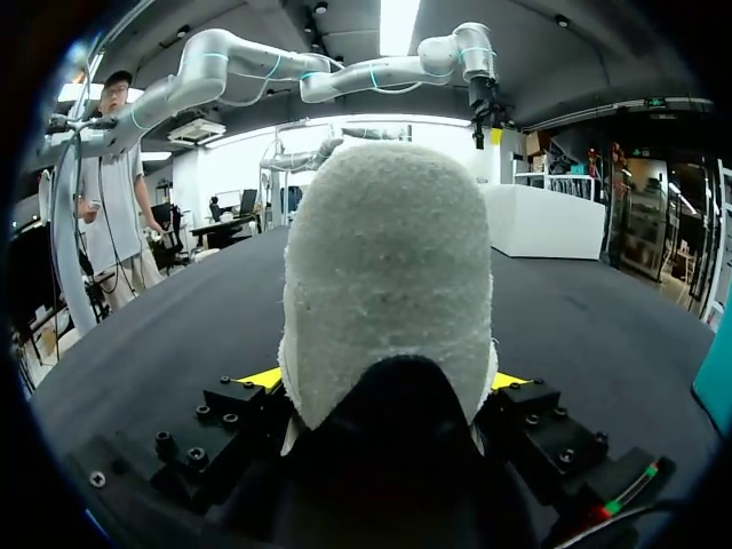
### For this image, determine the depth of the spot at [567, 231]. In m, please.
0.397 metres.

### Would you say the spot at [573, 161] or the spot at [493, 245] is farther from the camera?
The spot at [573, 161].

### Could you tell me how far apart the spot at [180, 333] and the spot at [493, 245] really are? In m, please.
0.558 metres.

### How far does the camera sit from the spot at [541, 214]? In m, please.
0.385 metres.

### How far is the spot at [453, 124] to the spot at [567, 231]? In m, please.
4.841 metres.

